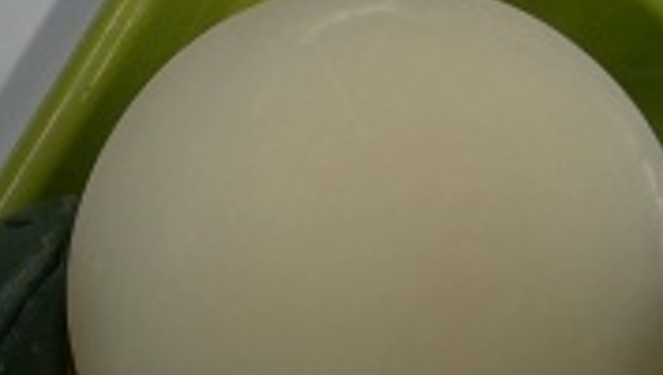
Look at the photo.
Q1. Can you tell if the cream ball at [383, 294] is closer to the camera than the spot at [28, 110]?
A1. yes

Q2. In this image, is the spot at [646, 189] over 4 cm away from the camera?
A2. yes

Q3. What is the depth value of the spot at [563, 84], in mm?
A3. 79 mm

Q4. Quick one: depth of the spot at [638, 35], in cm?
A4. 13.8 cm

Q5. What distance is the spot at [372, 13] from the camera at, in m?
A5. 0.080 m

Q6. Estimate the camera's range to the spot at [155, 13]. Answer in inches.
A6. 4.7 in

